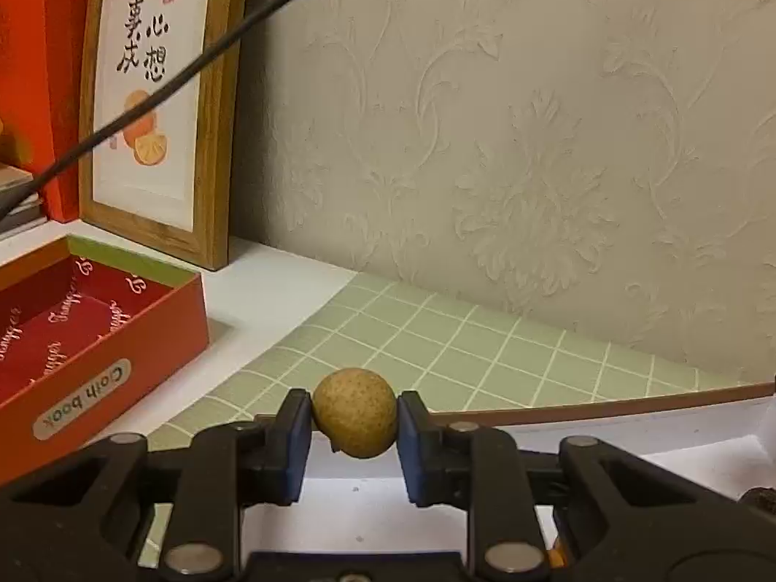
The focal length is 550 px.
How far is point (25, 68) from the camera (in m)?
0.557
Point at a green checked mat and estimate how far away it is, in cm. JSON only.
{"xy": [443, 342], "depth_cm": 39.5}
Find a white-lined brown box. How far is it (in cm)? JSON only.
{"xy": [756, 437], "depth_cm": 27.9}
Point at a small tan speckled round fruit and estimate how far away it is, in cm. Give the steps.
Location: (353, 411)
Opposite edges: (354, 367), (354, 457)
Size in the image = 457 - 367 = 90 px
Actual size ~ 2.5 cm
Depth = focal length * actual size / size in the image = 550 * 2.5 / 90 = 15.3 cm
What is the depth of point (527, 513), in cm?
7.1
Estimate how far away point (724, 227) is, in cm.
33.7
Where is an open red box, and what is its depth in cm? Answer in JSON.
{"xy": [27, 357], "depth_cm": 36.6}
